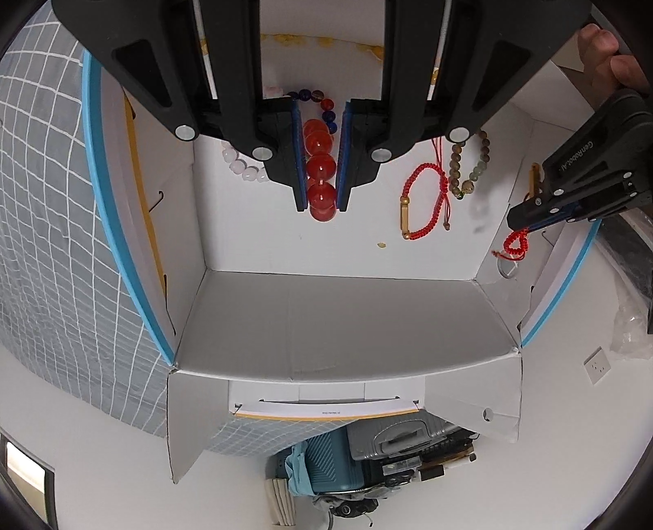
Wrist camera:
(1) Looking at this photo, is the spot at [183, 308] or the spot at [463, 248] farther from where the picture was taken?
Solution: the spot at [463, 248]
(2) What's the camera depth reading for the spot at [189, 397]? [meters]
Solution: ~0.189 m
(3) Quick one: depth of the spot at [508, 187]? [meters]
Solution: ~0.210 m
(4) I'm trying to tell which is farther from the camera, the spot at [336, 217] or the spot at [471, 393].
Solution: the spot at [471, 393]
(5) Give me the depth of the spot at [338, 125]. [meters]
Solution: ~0.172 m
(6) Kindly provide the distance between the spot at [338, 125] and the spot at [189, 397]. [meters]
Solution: ~0.270 m
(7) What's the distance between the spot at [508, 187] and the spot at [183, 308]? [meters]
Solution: ~0.344 m
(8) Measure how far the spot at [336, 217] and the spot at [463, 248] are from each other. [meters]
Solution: ~0.156 m
